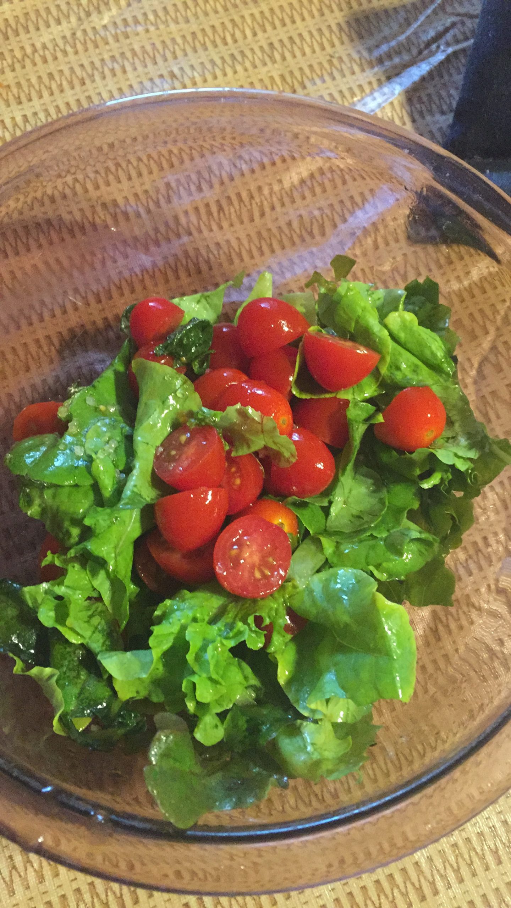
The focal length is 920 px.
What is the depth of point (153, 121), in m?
0.403
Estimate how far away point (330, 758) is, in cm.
32.2
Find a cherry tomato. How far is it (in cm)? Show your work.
Location: (252, 557)
Endpoints: (245, 596), (259, 516)
Size in pixels = sqrt((259 - 245)**2 + (596 - 516)**2) = 81 px
Actual size ~ 2.8 cm
Distance from the camera = focal length * actual size / size in pixels = 920 * 2.8 / 81 = 31.8 cm
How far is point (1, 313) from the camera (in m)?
0.403
